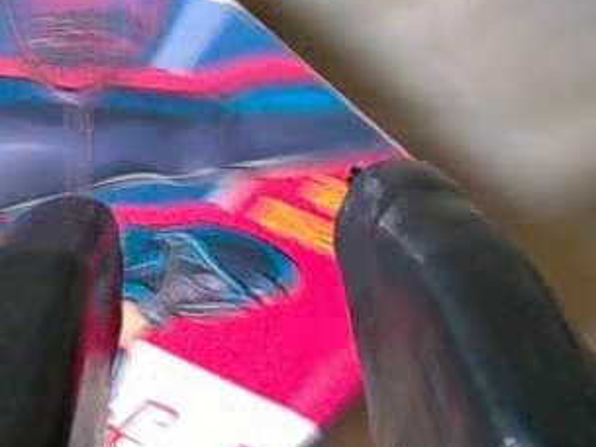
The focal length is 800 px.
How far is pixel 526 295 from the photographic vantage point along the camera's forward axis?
0.068m

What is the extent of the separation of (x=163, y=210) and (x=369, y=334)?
0.245 feet

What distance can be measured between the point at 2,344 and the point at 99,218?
0.090 ft

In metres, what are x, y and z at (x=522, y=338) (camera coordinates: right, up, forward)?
(0.018, -0.009, 0.063)

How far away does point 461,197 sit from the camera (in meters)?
0.083

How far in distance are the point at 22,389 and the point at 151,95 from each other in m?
0.108

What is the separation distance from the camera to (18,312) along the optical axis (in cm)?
6.2

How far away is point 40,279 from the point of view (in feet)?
0.219

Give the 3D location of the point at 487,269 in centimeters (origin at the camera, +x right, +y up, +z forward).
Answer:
(1.6, -0.4, 6.9)

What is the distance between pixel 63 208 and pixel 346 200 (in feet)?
0.108

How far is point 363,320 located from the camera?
0.090 m

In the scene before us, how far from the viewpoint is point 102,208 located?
0.292ft

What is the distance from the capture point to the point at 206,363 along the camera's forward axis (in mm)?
144

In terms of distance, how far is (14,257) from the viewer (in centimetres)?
6.9

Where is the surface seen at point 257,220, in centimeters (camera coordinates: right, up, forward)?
(-0.8, 0.0, 14.7)

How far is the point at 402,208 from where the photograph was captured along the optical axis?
0.081m
